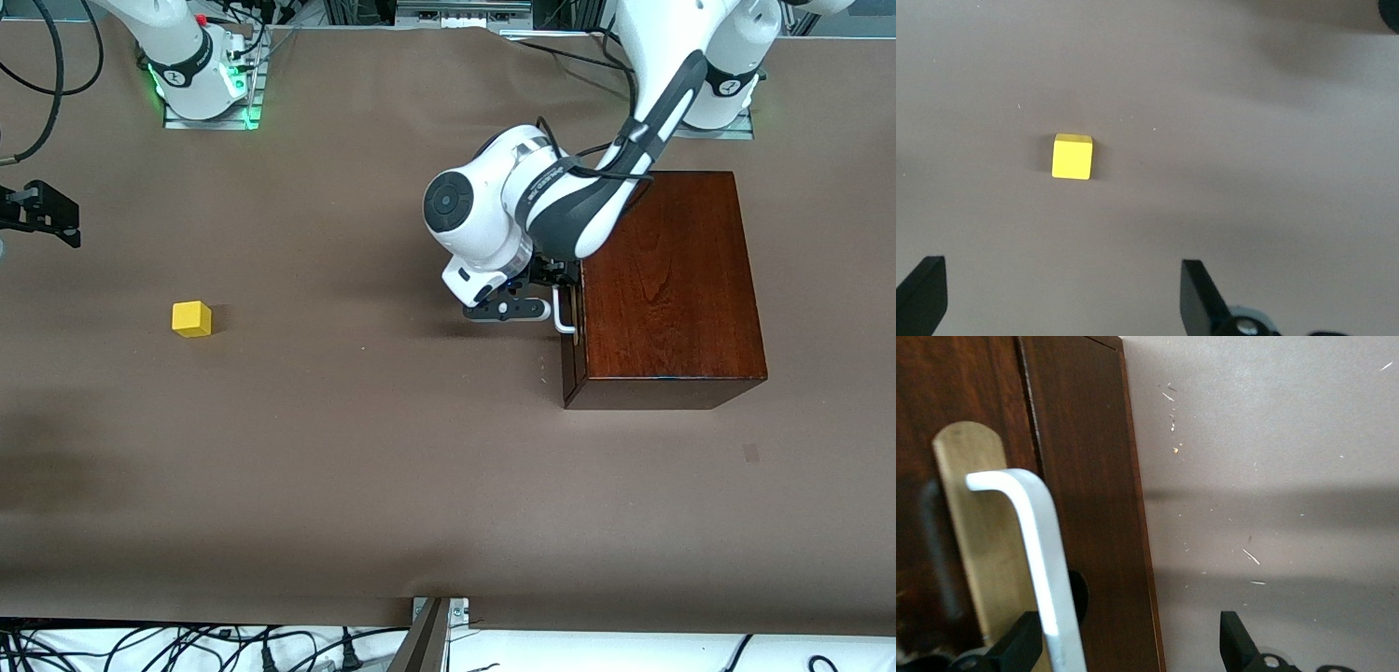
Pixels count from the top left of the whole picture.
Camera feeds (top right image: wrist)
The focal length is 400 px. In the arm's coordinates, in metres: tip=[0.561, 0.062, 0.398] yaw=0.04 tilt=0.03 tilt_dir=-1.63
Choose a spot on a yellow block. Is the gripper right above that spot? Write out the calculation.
Yellow block: pixel (1071, 158)
Spot straight below the gripper: (1084, 126)
Error right in the image ~ -0.015 m
Error up in the image ~ -0.035 m
Image right, in the arm's axes = (cos(yaw), sin(yaw)) = (cos(0.04), sin(0.04)) = (0.999, 0.040)
Image up, in the arm's axes = (-sin(yaw), cos(yaw)) = (-0.040, 0.999)
Move = error right * image right + error up * image up = -0.015 * (0.999, 0.040) + (-0.035) * (-0.040, 0.999) = (-0.014, -0.036) m
New position = tip + move = (0.561, 0.062) + (-0.014, -0.036) = (0.547, 0.026) m
Length of the move = sqrt((-0.014)**2 + (-0.036)**2) = 0.039 m
Lined up (within 0.02 m)? 0.039 >= 0.02, so no
